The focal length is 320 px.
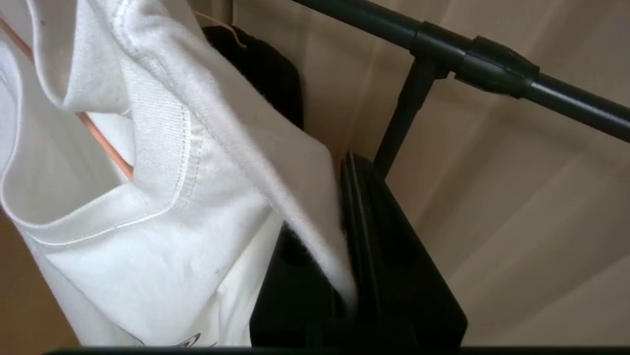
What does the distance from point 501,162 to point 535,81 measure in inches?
12.19

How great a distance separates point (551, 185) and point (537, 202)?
1.56 inches

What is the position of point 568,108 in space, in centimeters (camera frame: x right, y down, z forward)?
(17.9, -4.7, 22.0)

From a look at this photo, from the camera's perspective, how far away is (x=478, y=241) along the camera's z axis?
2.036ft

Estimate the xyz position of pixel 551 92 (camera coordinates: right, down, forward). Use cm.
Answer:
(16.6, -5.9, 21.9)

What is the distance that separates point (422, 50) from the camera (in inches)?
9.51

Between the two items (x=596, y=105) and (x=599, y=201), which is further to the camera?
(x=599, y=201)

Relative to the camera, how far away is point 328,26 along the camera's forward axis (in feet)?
1.714

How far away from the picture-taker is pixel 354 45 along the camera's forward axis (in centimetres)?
52.2

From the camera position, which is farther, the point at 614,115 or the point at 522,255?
the point at 522,255

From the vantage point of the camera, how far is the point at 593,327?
586mm

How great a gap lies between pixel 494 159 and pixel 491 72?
1.044ft

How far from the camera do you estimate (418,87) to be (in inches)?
10.38

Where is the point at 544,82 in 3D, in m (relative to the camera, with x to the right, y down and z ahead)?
(0.161, -0.066, 0.219)

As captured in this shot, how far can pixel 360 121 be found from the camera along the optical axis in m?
0.618

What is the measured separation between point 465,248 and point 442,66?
52.2 cm

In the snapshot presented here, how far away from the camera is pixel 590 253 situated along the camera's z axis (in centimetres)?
49.6

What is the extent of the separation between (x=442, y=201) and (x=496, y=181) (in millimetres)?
116

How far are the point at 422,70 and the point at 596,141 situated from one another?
1.015 ft

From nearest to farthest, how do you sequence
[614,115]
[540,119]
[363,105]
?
1. [614,115]
2. [540,119]
3. [363,105]

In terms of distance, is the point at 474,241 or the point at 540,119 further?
the point at 474,241

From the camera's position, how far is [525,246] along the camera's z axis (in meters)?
0.558

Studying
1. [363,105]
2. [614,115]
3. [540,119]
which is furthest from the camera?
[363,105]
